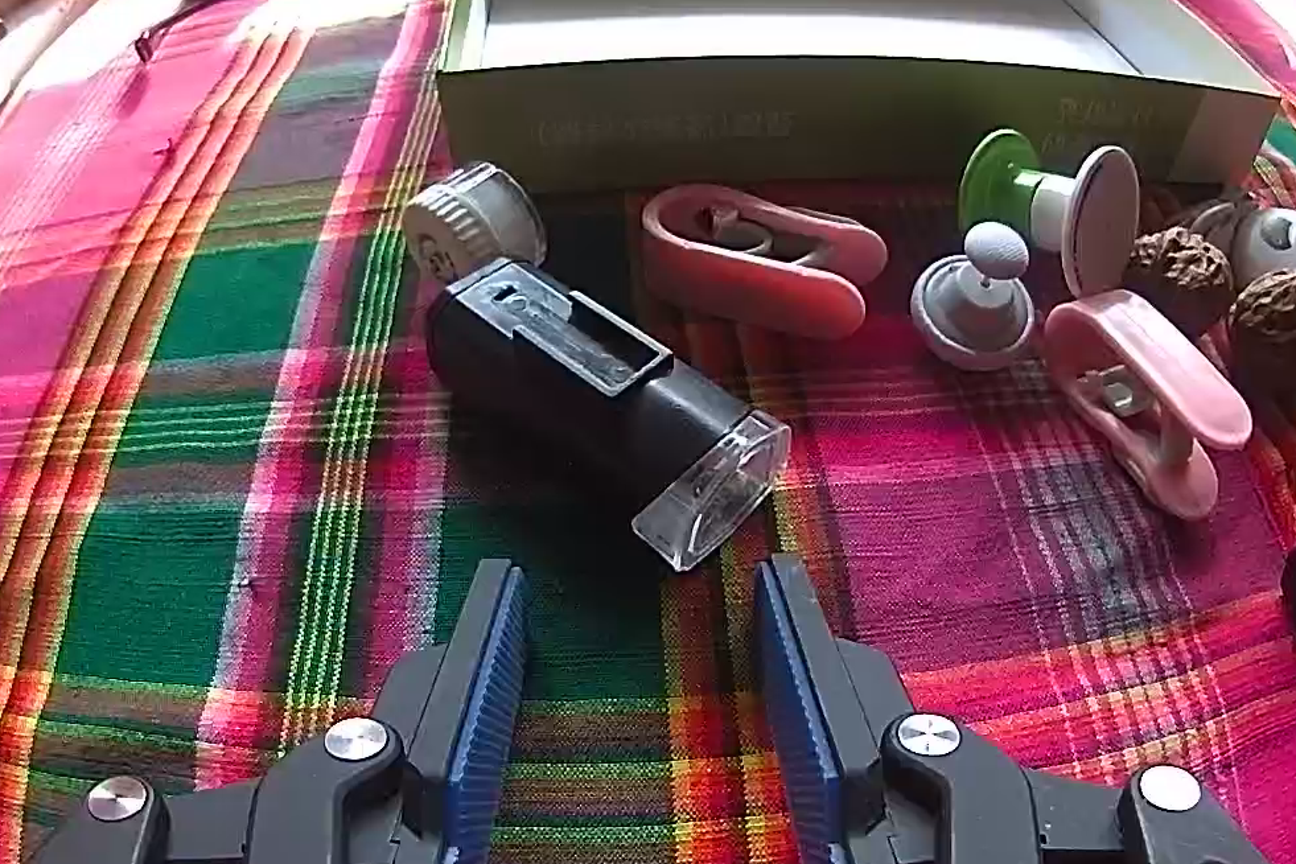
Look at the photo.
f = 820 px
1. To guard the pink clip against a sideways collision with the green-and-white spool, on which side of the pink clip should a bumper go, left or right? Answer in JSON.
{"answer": "right"}
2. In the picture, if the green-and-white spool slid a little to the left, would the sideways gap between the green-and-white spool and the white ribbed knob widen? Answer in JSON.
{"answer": "no"}
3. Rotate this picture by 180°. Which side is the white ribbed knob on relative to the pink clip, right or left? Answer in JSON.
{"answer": "right"}
